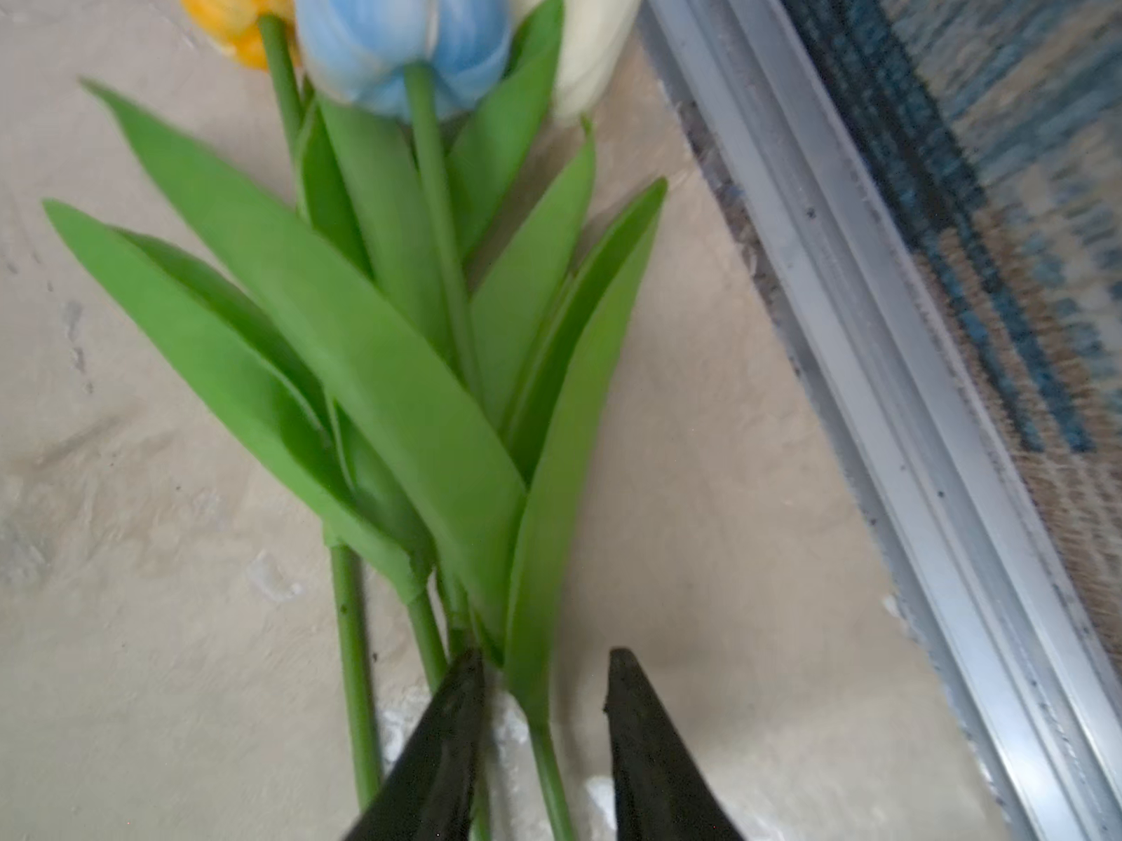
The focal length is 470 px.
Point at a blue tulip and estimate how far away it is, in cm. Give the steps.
Location: (363, 39)
Edges: (302, 59), (506, 59)
Apparent size = 506 - 302 = 204 px
Physical size ≈ 3.8 cm
Distance = focal length × physical size / apparent size = 470 × 3.8 / 204 = 8.8 cm
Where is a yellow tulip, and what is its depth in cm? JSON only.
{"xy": [237, 33], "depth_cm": 10.5}
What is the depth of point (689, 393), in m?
0.113
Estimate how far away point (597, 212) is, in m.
0.118
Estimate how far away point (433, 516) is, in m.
0.084
